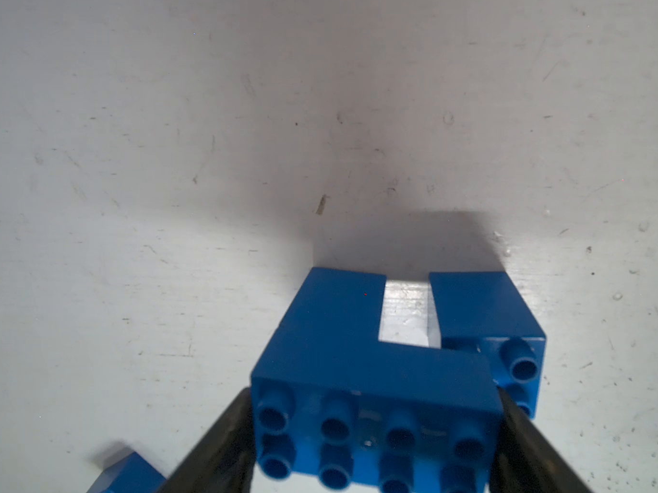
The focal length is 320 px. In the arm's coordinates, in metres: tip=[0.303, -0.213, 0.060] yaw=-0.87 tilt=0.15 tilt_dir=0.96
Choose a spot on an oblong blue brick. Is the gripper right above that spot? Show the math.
Oblong blue brick: pixel (374, 416)
Where the gripper would land: (368, 401)
Offset right in the image ~ 0.002 m
Offset up in the image ~ 0.010 m (measured in the arm's xy plane; from this camera angle, the point appears below the landing spot)
Image right, in the arm's axes = (cos(yaw), sin(yaw)) = (cos(-0.87), sin(-0.87)) = (0.645, -0.764)
Image up, in the arm's axes = (-sin(yaw), cos(yaw)) = (0.764, 0.645)
Move = offset right * image right + offset up * image up = 0.002 * (0.645, -0.764) + 0.010 * (0.764, 0.645) = (0.009, 0.005) m
New position = tip + move = (0.303, -0.213) + (0.009, 0.005) = (0.312, -0.208) m
Distance to move = sqrt(0.009**2 + 0.005**2) = 0.010 m
Lined up (within 0.02 m)? 0.010 < 0.02, so yes
